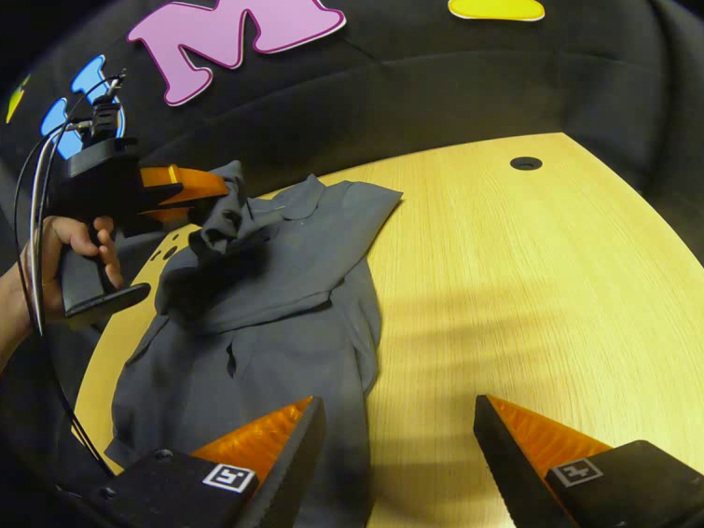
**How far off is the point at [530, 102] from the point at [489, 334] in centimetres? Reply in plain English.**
Looks like 50.5 centimetres.

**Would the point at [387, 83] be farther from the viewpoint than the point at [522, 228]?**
yes

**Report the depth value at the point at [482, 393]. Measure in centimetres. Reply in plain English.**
19.7 centimetres, roughly.

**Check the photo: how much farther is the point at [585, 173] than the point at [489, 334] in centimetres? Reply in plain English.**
Looks like 10.5 centimetres.

